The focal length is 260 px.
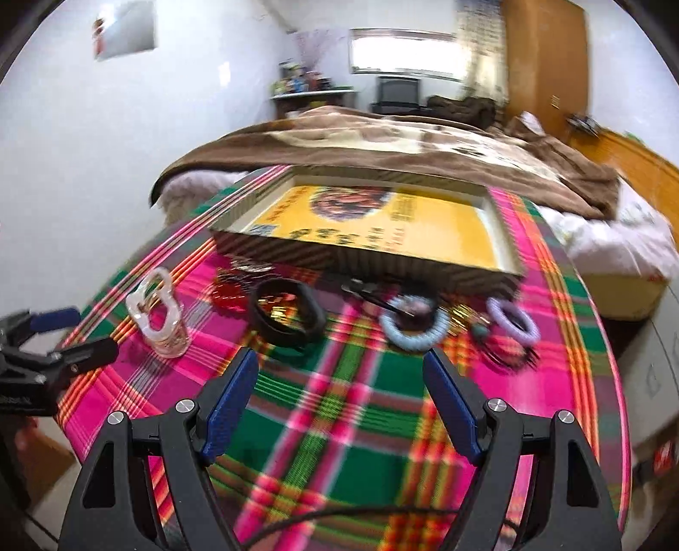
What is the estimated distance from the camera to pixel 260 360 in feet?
0.59

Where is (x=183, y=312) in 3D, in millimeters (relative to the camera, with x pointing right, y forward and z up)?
(-147, 217, -34)

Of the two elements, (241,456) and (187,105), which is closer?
(241,456)

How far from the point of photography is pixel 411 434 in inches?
5.28

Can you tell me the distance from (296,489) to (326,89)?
2869 mm

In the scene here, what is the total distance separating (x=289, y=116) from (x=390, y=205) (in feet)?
7.96

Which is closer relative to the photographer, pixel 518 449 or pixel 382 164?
pixel 518 449

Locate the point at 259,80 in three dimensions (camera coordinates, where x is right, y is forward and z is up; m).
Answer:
(-0.718, 1.822, 1.764)

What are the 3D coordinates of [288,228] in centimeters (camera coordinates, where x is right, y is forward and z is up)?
(-6.3, 31.9, 5.8)

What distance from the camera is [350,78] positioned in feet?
7.10

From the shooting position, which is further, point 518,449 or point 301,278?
point 301,278

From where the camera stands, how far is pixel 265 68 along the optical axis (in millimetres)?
1843

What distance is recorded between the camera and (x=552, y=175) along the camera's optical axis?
0.81m

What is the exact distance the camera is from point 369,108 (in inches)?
89.03

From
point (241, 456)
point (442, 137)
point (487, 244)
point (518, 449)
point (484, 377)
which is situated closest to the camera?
point (518, 449)

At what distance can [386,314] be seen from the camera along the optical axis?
20.3cm

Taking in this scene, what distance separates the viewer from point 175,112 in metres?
1.17

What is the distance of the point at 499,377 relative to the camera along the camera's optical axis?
0.16m

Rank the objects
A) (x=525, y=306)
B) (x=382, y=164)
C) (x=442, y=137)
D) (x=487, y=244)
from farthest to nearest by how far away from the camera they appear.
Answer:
(x=442, y=137) → (x=382, y=164) → (x=487, y=244) → (x=525, y=306)

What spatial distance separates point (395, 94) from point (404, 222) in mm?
2522

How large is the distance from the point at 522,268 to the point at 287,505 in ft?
0.84

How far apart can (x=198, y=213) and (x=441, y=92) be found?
8.748 feet

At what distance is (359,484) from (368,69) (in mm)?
3011
